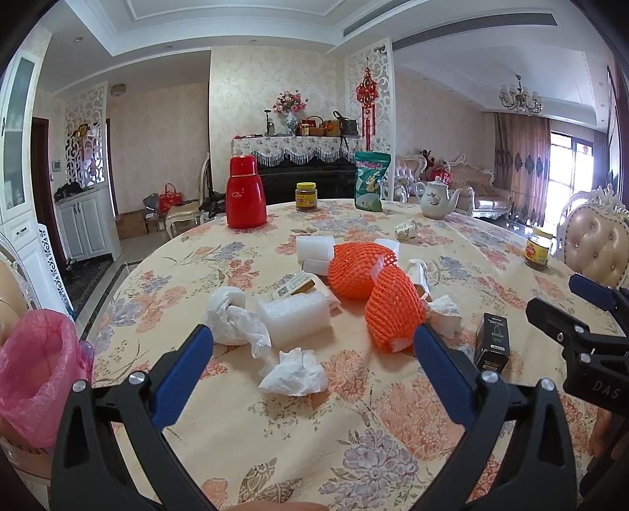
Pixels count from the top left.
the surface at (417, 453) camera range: 15.1 centimeters.
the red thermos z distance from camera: 72.9 centimeters.
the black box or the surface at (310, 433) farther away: The black box.
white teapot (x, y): (436, 200)
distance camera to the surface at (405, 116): 326.1 centimeters.
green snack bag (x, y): (369, 181)
